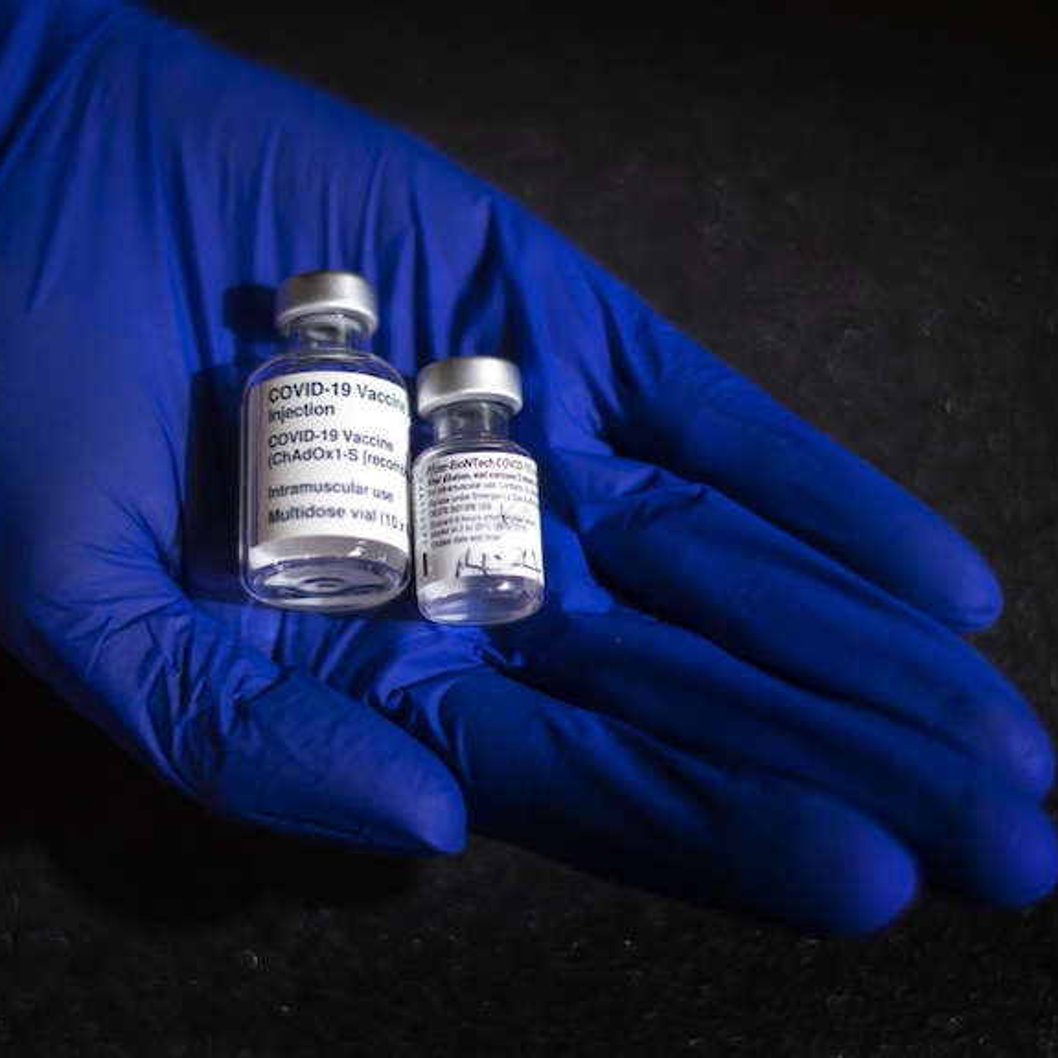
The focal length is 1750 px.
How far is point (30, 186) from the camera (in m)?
0.266
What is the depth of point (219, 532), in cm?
25.4
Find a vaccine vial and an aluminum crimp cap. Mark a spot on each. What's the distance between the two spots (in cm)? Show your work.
Vaccine vial: pixel (324, 457), depth: about 23.3 cm
Aluminum crimp cap: pixel (470, 383), depth: about 25.1 cm
Offset in the image plane: about 2.3 cm
Depth offset = 25.1 - 23.3 = 1.8 cm
Straight-line distance = sqrt(offset in the image plane^2 + depth offset^2) = sqrt(2.3^2 + 1.8^2) = 2.9 cm
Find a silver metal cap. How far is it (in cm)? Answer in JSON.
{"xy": [326, 299], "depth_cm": 25.2}
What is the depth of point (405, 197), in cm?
27.9
